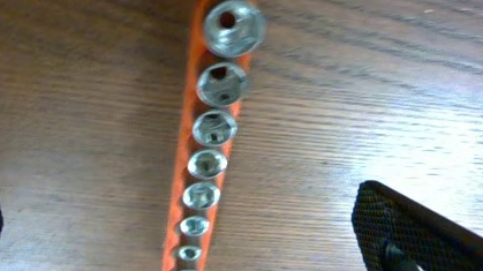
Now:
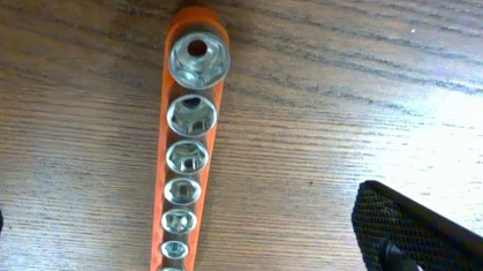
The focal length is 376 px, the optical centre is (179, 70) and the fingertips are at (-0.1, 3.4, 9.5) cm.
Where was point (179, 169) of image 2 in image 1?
[205, 142]
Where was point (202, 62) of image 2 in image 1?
[234, 32]
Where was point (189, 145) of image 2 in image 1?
[216, 118]
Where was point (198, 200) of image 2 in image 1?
[219, 176]
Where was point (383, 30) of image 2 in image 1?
[399, 10]
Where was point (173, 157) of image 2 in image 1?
[199, 129]
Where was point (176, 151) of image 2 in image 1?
[203, 123]
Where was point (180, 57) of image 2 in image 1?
[213, 25]
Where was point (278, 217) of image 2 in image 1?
[291, 198]
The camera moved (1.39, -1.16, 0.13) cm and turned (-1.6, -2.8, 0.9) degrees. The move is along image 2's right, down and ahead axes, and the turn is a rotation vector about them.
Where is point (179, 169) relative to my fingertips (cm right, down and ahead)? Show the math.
Same point in image 1: (205, 142)
Lens distortion: small
With the camera's turn undone = (205, 142) rotated by (1.6, 2.8, -0.9) degrees = (224, 131)
Parallax in x = 224 - 179 = 45 px
Pixels from centre = 224 - 179 = 45 px
Depth = (focal length * move right - pixels from centre * move ahead) / parallax = (376 * 1.39 - 45 * 0.13) / 45 = (522.64 - 5.85) / 45 = 516.79 / 45 = 11.5 cm
Right of the camera = (x - centre x) * depth / focal length = (179 - 179) * 11.5 / 376 = 0.0 cm
Down from the camera = (y - centre y) * depth / focal length = (169 - 70) * 11.5 / 376 = 3.0 cm
Offset = (right, down, depth) - fingertips = (0.0, 3.0, 11.5) - (-0.1, 3.4, 9.5) = (0.1, -0.4, 2.0) cm
Between the fingers? no
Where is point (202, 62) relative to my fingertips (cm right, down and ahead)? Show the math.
Same point in image 1: (234, 32)
Lens distortion: small
With the camera's turn undone = (234, 32) rotated by (1.6, 2.8, -0.9) degrees = (252, 20)
Parallax in x = 252 - 202 = 50 px
Pixels from centre = 252 - 179 = 73 px
Depth = (focal length * move right - pixels from centre * move ahead) / parallax = (376 * 1.39 - 73 * 0.13) / 50 = (522.64 - 9.49) / 50 = 513.15 / 50 = 10.3 cm
Right of the camera = (x - centre x) * depth / focal length = (202 - 179) * 10.3 / 376 = 0.6 cm
Down from the camera = (y - centre y) * depth / focal length = (62 - 70) * 10.3 / 376 = -0.2 cm
Offset = (right, down, depth) - fingertips = (0.6, -0.2, 10.3) - (-0.1, 3.4, 9.5) = (0.7, -3.6, 0.8) cm
Between the fingers? no
